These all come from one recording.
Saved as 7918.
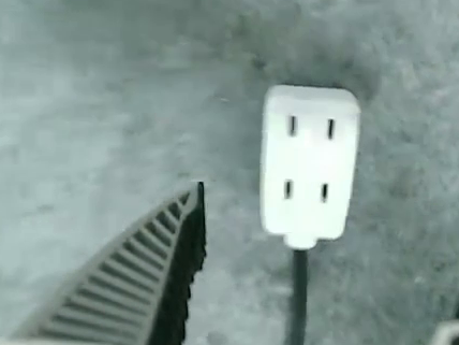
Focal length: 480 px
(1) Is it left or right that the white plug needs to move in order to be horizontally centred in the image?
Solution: Left.
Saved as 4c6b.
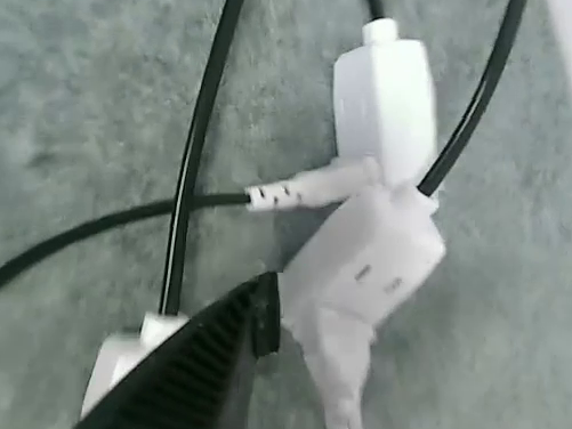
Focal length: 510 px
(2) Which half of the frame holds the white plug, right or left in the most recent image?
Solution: Right.
